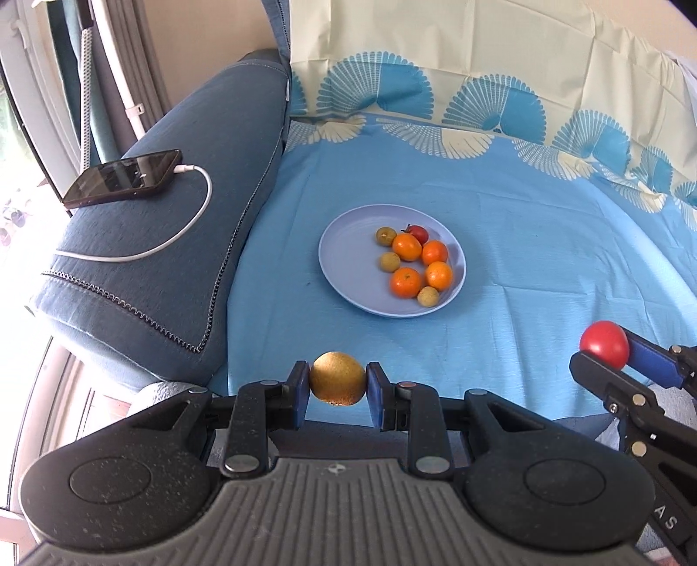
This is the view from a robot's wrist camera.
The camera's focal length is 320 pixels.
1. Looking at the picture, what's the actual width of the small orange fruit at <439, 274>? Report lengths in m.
Something like 0.037 m.
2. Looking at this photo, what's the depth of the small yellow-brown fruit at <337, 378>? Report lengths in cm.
The small yellow-brown fruit at <337, 378> sits about 13.2 cm away.
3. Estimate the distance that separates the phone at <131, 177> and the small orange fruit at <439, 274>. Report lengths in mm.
Straight line: 387 mm.
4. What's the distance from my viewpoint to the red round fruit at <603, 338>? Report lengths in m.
The depth is 0.123 m.
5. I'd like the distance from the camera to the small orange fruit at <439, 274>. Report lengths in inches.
That's 15.4 in.
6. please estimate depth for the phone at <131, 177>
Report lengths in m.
The phone at <131, 177> sits about 0.294 m away.
